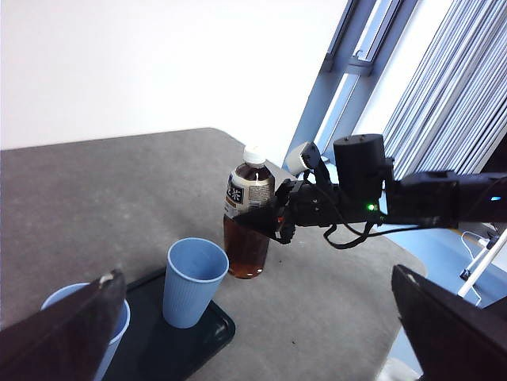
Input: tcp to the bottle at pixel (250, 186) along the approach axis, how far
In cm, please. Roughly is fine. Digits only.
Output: 38
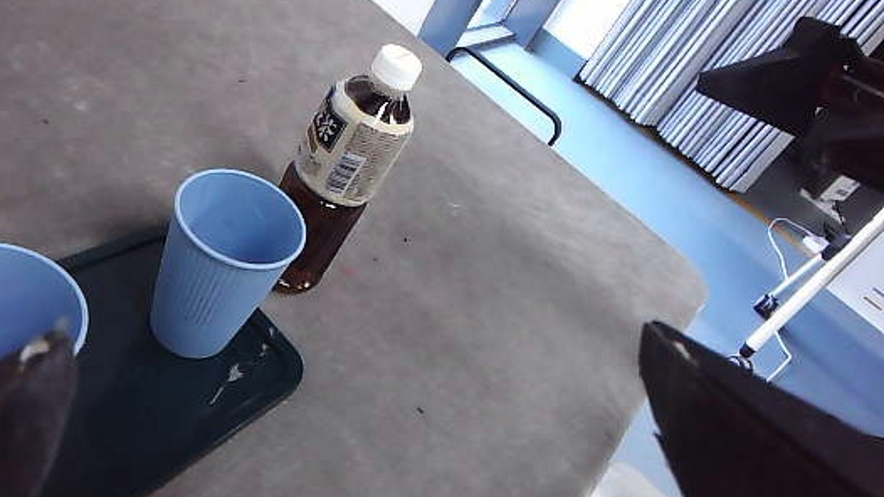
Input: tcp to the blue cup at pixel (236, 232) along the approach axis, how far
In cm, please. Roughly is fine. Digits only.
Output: 36
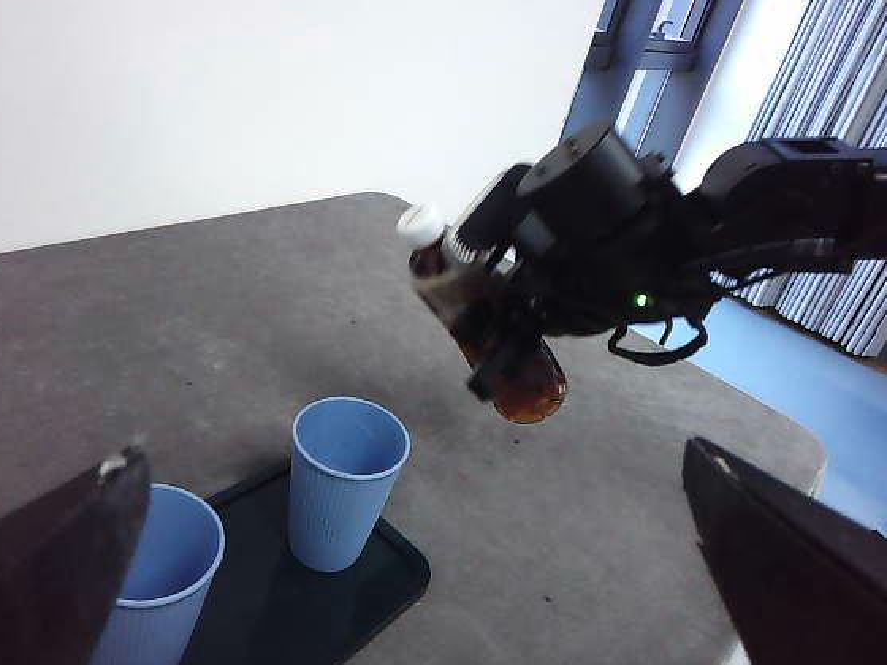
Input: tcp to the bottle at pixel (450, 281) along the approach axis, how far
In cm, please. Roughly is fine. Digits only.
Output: 36
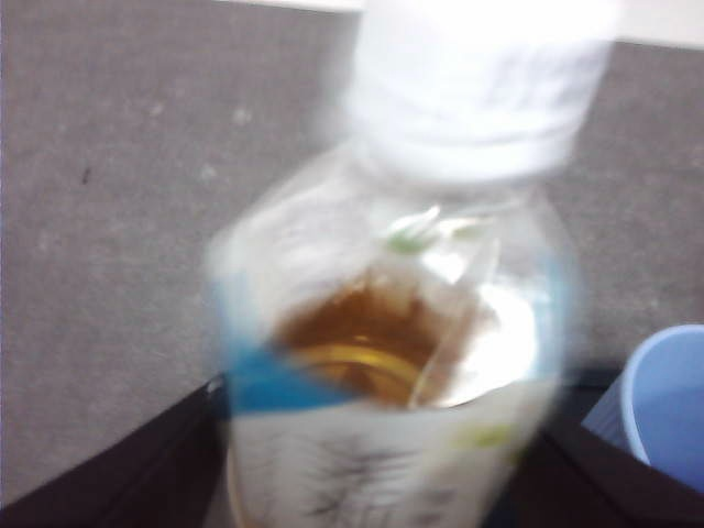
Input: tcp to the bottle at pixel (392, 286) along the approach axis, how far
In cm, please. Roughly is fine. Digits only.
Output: 5
